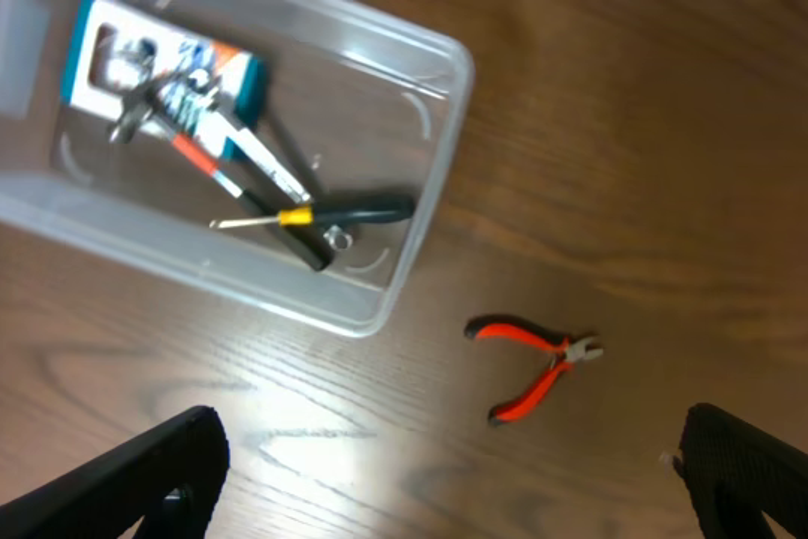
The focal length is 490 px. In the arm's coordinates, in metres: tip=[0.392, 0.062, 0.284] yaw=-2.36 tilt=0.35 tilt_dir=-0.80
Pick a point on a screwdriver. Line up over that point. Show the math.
Screwdriver: at (377, 208)
Where the gripper would land: (444, 280)
Offset right in the image ≈ -0.050 m
Offset up in the image ≈ 0.056 m
Image right, in the arm's axes = (cos(yaw), sin(yaw)) = (cos(-2.36), sin(-2.36)) = (-0.710, -0.704)
Image up, in the arm's axes = (-sin(yaw), cos(yaw)) = (0.704, -0.710)
Move = offset right · image right + offset up · image up = -0.050 · (-0.710, -0.704) + 0.056 · (0.704, -0.710) = (0.075, -0.005) m
Target = tip + move = (0.392, 0.062) + (0.075, -0.005) = (0.467, 0.057) m
Length of the move = √(0.075² + (-0.005)²) = 0.075 m
Lined up already (within 0.02 m)? 0.075 ≥ 0.02, so no
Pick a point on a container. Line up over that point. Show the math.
Container: at (370, 75)
Where the gripper would land: (444, 280)
Offset right in the image ≈ -0.059 m
Offset up in the image ≈ 0.159 m
Image right, in the arm's axes = (cos(yaw), sin(yaw)) = (cos(-2.36), sin(-2.36)) = (-0.710, -0.704)
Image up, in the arm's axes = (-sin(yaw), cos(yaw)) = (0.704, -0.710)
Move = offset right · image right + offset up · image up = -0.059 · (-0.710, -0.704) + 0.159 · (0.704, -0.710) = (0.154, -0.071) m
Target = tip + move = (0.392, 0.062) + (0.154, -0.071) = (0.546, -0.009) m
Length of the move = √(0.154² + (-0.071)²) = 0.170 m
Lined up already (within 0.02 m)? 0.170 ≥ 0.02, so no
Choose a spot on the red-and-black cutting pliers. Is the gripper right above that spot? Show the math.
Red-and-black cutting pliers: at (497, 327)
Where the gripper would land: (444, 280)
Offset right in the image ≈ 0.043 m
Offset up in the image ≈ -0.035 m
Image right, in the arm's axes = (cos(yaw), sin(yaw)) = (cos(-2.36), sin(-2.36)) = (-0.710, -0.704)
Image up, in the arm's axes = (-sin(yaw), cos(yaw)) = (0.704, -0.710)
Move = offset right · image right + offset up · image up = 0.043 · (-0.710, -0.704) + (-0.035) · (0.704, -0.710) = (-0.055, -0.005) m
Target = tip + move = (0.392, 0.062) + (-0.055, -0.005) = (0.337, 0.057) m
Length of the move = √((-0.055)² + (-0.005)²) = 0.055 m
Lined up (within 0.02 m)? 0.055 ≥ 0.02, so no
